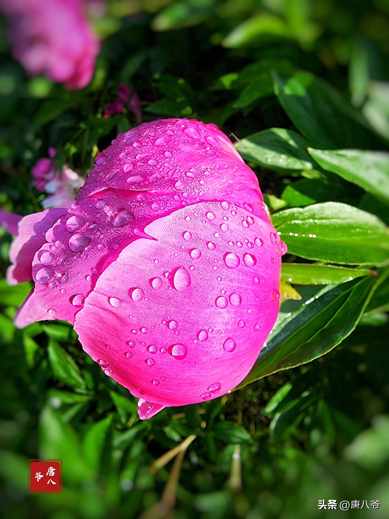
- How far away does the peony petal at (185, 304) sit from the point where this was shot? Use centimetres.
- about 15 centimetres
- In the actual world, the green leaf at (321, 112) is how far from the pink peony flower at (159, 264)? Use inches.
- about 3 inches
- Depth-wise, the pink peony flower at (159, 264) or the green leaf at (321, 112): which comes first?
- the pink peony flower
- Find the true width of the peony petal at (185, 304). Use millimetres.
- about 62 millimetres
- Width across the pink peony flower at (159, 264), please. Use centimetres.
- about 8 centimetres
